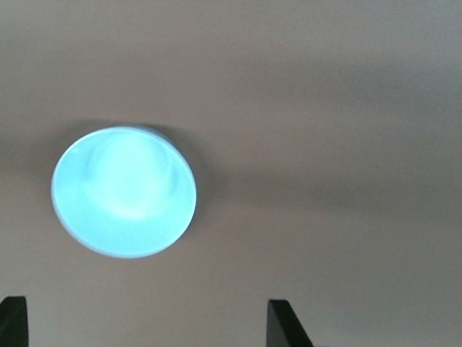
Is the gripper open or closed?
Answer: Open, fingers apart
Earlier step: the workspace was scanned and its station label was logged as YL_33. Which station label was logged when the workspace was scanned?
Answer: YL_33
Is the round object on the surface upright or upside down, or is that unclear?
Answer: It appears to be upright, with its open side facing the camera.
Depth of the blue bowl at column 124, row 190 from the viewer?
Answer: About 15.1 inches
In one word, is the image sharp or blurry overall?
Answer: Blurry
